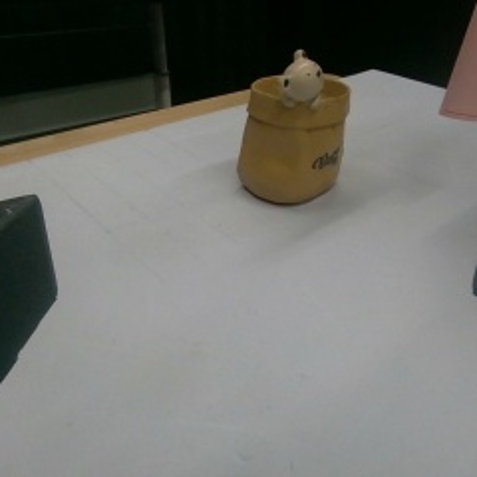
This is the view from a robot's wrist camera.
the depth at the pot? Tell me briefly.
Estimated at 30.1 cm.
In the real world, how wide is the pot? Tell me briefly.
The pot: about 7.4 cm.
